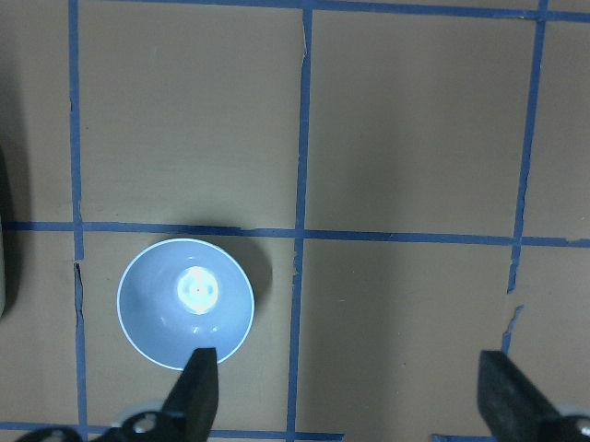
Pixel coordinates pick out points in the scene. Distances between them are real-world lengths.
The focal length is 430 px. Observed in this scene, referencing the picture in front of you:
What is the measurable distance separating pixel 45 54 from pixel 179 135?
157 millimetres

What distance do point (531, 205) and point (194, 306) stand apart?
0.387 metres

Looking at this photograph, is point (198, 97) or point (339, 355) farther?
point (339, 355)

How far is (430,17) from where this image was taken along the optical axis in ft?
1.437

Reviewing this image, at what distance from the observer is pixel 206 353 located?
13.7 centimetres

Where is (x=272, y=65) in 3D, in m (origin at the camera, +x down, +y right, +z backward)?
(-0.159, -0.031, -0.445)

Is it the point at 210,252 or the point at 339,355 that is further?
the point at 339,355

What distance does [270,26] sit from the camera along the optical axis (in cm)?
43.9

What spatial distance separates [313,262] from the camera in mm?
479

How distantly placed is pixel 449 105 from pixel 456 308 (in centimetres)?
22.4

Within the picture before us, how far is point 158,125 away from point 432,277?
0.341 m

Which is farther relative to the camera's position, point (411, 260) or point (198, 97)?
point (411, 260)

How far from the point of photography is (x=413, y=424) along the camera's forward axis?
510mm

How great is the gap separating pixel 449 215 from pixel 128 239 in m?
0.353

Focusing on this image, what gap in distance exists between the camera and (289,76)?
447 millimetres

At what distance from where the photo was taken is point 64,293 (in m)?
0.482

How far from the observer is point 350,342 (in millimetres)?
493

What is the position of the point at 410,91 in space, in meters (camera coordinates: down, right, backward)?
(-0.134, 0.113, -0.451)

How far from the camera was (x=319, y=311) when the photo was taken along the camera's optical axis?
488mm

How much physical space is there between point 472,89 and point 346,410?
386 millimetres

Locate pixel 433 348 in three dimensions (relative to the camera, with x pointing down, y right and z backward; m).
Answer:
(0.148, 0.151, -0.495)
